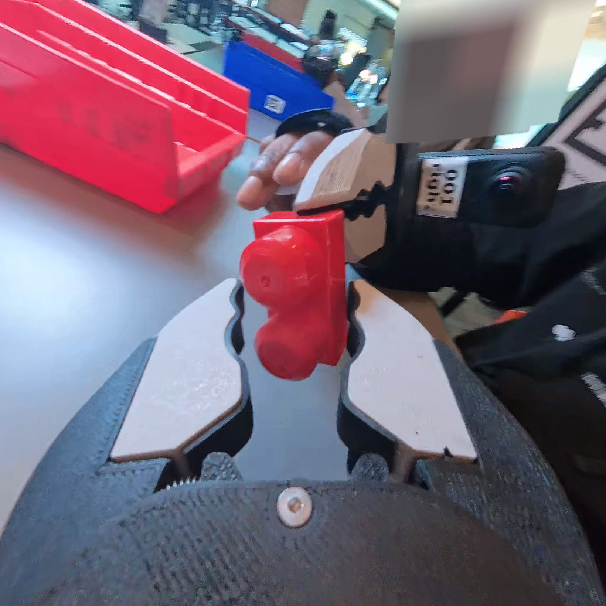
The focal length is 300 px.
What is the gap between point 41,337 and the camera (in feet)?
0.568

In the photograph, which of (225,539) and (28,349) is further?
(28,349)

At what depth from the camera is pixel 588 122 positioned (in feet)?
1.900

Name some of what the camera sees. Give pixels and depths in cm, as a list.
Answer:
- grey table (37, 293): 19.0 cm
- blue bin (268, 78): 70.5 cm

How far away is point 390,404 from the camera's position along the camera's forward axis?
72 mm

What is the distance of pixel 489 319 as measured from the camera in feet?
6.267

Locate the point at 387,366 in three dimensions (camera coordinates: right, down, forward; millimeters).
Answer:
(23, 18, 83)

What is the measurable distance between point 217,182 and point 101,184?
150mm

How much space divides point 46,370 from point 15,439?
0.037 meters

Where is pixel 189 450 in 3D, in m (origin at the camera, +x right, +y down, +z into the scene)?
(-0.024, 0.031, 0.062)

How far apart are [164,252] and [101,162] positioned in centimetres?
10.1

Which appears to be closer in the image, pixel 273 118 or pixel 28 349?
pixel 28 349

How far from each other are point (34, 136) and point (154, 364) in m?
0.317

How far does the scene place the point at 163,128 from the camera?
0.236 meters

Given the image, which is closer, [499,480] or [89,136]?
[499,480]

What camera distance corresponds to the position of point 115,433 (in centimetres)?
6.4

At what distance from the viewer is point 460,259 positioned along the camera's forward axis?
0.389m

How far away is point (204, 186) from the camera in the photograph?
0.380 m
